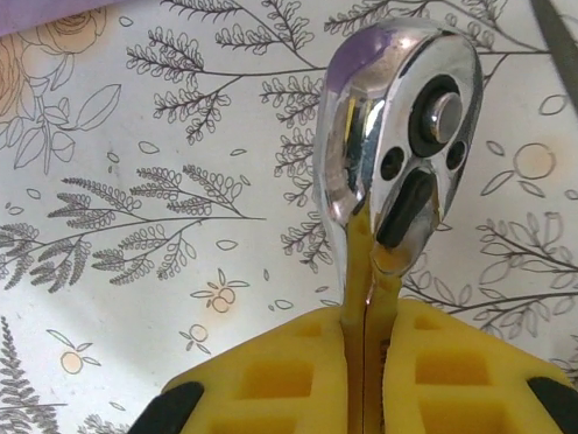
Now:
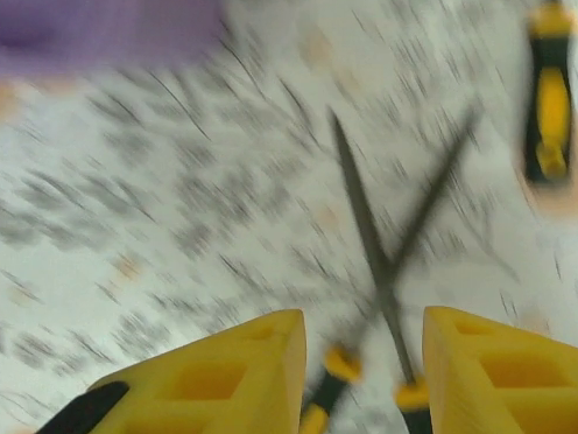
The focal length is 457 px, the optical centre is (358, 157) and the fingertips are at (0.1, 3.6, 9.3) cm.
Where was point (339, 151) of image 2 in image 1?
[544, 37]
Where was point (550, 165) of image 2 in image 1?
out of view
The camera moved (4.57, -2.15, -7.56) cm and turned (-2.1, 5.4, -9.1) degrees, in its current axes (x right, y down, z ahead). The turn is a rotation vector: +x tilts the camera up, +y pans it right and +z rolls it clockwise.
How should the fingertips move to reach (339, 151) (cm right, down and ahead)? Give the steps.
Same point in image 1: (544, 37)
Lens distortion: small
Corrected for the turn = (544, 37) rotated by (2.1, -5.4, 9.1) degrees = (514, 50)
Shift in x = 514 - 339 = 175 px
Pixels from centre = 514 - 358 = 156 px
Depth = (focal length * move right - pixels from centre * move ahead) / shift = (457 * 4.57 - 156 * (-7.56)) / 175 = (2088.49 - (-1179.36)) / 175 = 3267.85 / 175 = 18.7 cm
Right of the camera = (x - centre x) * depth / focal length = (339 - 358) * 18.7 / 457 = -0.8 cm
Down from the camera = (y - centre y) * depth / focal length = (151 - 157) * 18.7 / 457 = -0.2 cm
Offset = (right, down, depth) - fingertips = (-0.8, -0.2, 18.7) - (0.1, 3.6, 9.3) = (-0.9, -3.8, 9.4) cm
Between the fingers? no
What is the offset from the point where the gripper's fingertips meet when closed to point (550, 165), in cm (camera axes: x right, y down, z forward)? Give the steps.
Same point in image 1: out of view, so can't triangulate
Depth by eye ~ 15.4 cm
Right of the camera = (x - centre x) * depth / focal length = (550 - 358) * 15.4 / 457 = 6.5 cm
Down from the camera = (y - centre y) * depth / focal length = (165 - 157) * 15.4 / 457 = 0.3 cm
Offset = (right, down, depth) - fingertips = (6.5, 0.3, 15.4) - (0.1, 3.6, 9.3) = (6.4, -3.3, 6.1) cm
Between the fingers? no
